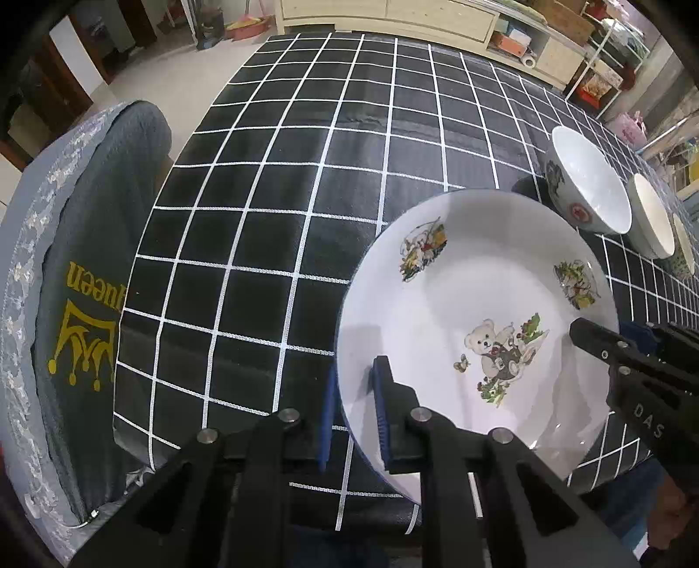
distance from camera to the white grid at (306, 153)?
(a) 20.2 cm (b) 9.2 cm
a
the depth at point (547, 243)?
(a) 123.7 cm (b) 28.4 cm (c) 13.6 cm (d) 59.3 cm
c
how about point (558, 269), is it farther than 30 cm from the camera
(a) No (b) Yes
a
What's the camera's distance to point (350, 355)?
(a) 11.3 cm (b) 6.4 cm (c) 19.8 cm (d) 3.7 cm
a
What distance is point (226, 444) from the camera at?
(a) 12.1 cm (b) 6.4 cm
b
point (535, 186) or point (508, 286) nearer to camera
(a) point (535, 186) (b) point (508, 286)
b
